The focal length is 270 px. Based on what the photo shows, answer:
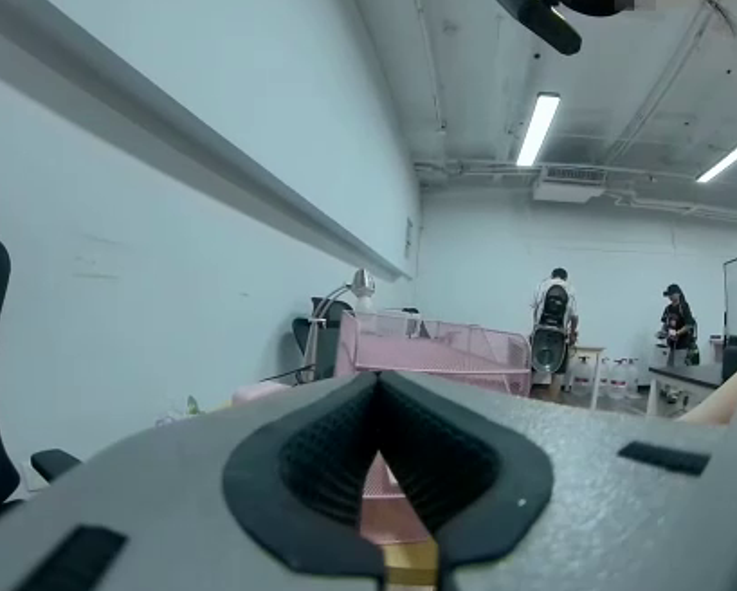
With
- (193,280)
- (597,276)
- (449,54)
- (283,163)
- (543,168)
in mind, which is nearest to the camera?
(193,280)

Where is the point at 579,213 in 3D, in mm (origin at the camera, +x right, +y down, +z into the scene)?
(3473, -1204, 3642)

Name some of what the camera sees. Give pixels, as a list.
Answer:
- organizer (424, 346)

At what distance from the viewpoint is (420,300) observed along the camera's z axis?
177.28 inches

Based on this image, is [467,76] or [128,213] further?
[467,76]

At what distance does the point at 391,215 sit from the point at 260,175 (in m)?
1.956

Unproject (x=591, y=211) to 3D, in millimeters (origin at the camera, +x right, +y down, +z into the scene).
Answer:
(3696, -1221, 3567)

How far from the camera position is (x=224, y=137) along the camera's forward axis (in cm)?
74.8

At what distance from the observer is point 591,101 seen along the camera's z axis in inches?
81.18

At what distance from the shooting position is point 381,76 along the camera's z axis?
1996mm

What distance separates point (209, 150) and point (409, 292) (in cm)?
381.1

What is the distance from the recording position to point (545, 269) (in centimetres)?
387.0

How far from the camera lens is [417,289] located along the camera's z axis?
4.518 metres

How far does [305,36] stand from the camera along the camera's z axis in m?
0.966

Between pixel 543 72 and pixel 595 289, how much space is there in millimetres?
3326

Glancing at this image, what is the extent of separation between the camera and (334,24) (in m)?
1.151

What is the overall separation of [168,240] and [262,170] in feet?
1.507

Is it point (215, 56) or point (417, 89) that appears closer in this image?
point (215, 56)
